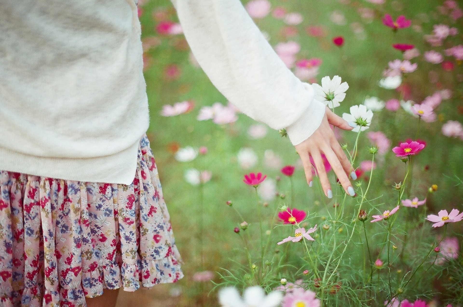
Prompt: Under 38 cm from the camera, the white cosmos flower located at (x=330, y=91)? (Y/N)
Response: N.

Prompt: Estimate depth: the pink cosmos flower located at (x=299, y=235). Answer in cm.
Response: 86.4 cm.

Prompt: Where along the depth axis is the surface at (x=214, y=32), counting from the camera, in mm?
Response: 735 mm.

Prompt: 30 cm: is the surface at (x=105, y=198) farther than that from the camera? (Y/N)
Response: Y.

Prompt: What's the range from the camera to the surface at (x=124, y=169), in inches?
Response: 32.3 in.

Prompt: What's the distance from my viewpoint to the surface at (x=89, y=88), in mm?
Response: 768 mm.

